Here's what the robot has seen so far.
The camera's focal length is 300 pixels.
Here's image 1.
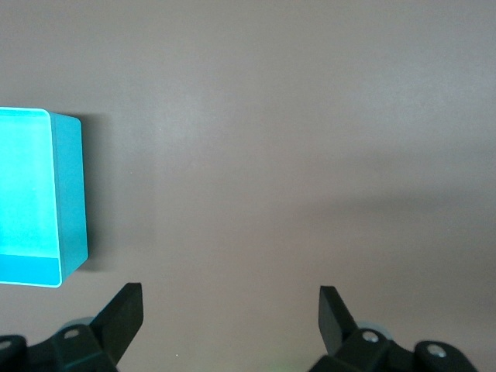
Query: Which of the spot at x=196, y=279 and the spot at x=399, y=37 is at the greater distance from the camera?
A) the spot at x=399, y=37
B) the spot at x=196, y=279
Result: B) the spot at x=196, y=279
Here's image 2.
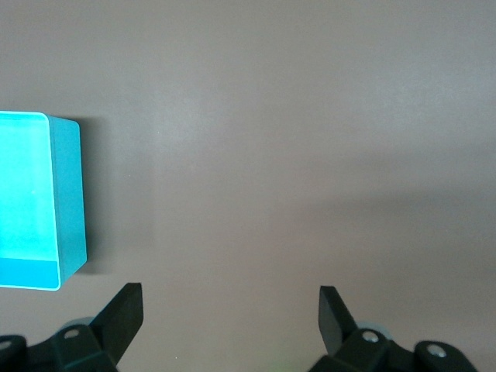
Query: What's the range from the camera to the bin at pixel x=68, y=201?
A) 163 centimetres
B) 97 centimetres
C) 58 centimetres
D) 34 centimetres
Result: C) 58 centimetres
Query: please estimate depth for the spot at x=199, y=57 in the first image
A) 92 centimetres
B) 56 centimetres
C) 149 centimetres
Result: B) 56 centimetres
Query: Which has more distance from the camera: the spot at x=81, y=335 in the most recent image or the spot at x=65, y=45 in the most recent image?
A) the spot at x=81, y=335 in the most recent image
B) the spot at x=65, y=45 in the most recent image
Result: B) the spot at x=65, y=45 in the most recent image
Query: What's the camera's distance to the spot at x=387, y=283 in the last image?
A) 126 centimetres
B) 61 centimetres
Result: B) 61 centimetres
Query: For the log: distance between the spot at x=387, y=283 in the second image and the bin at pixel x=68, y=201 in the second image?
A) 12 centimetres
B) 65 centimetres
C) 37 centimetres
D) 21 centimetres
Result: B) 65 centimetres
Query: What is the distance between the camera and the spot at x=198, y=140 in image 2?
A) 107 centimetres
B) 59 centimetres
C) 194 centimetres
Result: B) 59 centimetres
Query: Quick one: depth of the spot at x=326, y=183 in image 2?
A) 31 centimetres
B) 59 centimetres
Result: B) 59 centimetres
